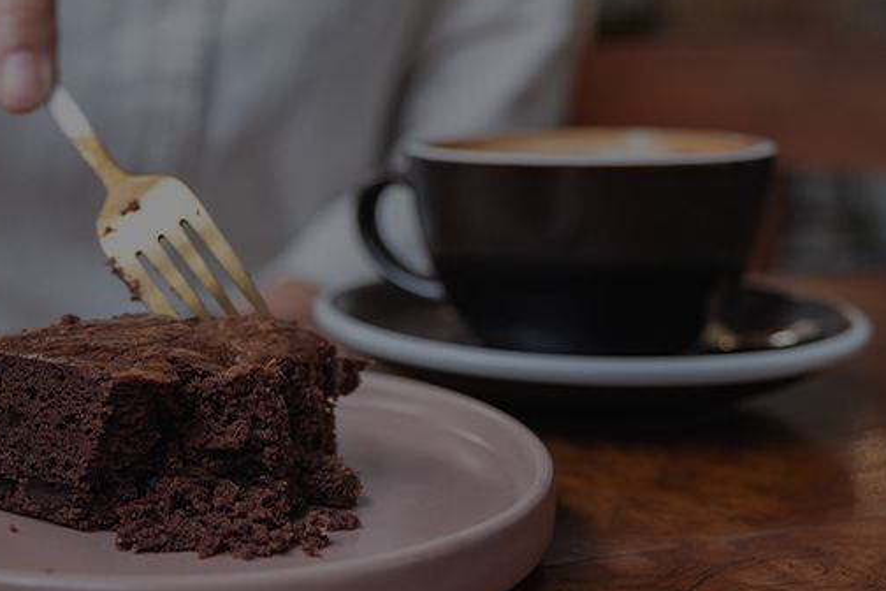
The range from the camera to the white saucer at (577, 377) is forty-eight centimetres.
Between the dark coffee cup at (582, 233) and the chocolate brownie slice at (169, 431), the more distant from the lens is the dark coffee cup.
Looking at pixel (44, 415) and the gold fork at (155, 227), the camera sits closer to pixel (44, 415).
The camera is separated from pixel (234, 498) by forty-two centimetres.
